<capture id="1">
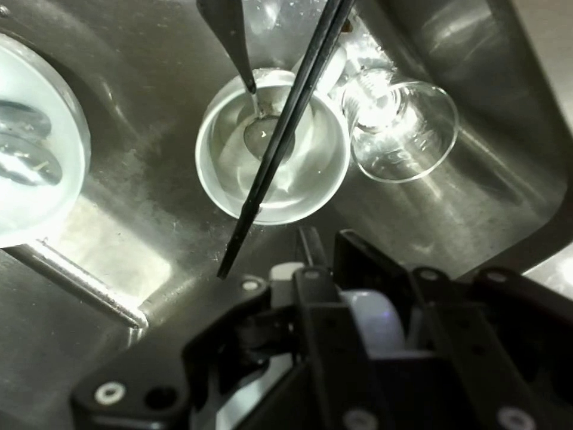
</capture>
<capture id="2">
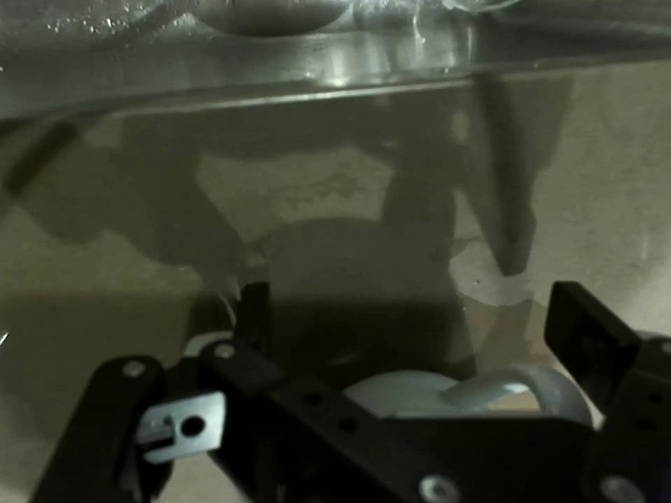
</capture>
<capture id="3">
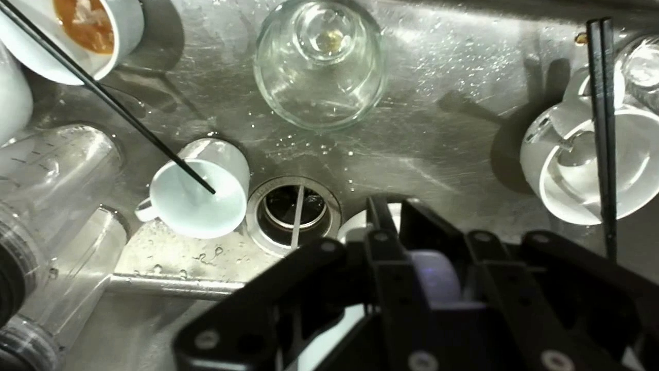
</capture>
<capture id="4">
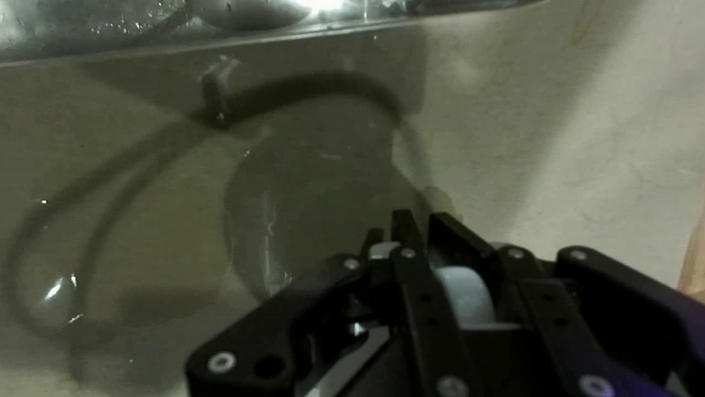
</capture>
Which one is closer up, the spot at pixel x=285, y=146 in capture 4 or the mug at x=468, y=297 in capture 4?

the mug at x=468, y=297 in capture 4

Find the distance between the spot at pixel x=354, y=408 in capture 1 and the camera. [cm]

7.3 centimeters

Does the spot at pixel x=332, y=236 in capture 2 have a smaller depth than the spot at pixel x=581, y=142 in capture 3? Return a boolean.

true

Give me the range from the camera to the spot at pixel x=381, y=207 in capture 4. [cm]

19.9 centimeters

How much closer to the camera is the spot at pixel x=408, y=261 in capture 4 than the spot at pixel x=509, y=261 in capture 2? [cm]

5.1 centimeters

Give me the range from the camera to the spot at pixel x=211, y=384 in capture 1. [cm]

10.2 centimeters

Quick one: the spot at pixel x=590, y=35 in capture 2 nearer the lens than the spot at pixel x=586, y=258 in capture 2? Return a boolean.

false

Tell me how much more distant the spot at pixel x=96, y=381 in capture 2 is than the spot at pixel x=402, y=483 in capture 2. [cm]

3.0 centimeters

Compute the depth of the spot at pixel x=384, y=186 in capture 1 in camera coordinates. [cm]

41.0 centimeters

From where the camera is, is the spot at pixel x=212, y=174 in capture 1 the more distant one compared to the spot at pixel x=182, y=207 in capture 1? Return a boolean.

false

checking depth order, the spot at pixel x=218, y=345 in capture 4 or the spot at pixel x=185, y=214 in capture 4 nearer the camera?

the spot at pixel x=218, y=345 in capture 4

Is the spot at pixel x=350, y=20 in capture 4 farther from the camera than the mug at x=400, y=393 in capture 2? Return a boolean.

true

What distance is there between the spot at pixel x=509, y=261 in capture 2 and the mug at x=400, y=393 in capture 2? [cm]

5.7 centimeters

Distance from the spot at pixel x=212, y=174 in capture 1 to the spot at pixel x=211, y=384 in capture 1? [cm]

23.5 centimeters

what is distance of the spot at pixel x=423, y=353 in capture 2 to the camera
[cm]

18.3 centimeters

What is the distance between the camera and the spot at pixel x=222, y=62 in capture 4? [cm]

16.1 centimeters

